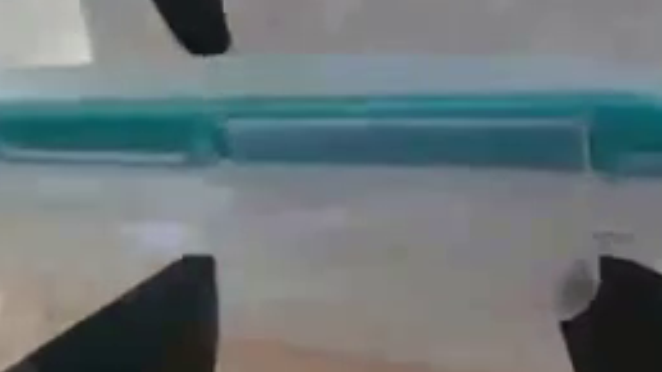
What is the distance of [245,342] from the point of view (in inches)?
7.23

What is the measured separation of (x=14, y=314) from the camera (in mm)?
221

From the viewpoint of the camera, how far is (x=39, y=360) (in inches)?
2.87

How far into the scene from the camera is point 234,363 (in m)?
0.18

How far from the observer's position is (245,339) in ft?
0.60

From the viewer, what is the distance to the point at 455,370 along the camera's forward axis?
16.0 centimetres

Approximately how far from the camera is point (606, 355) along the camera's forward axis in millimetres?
96
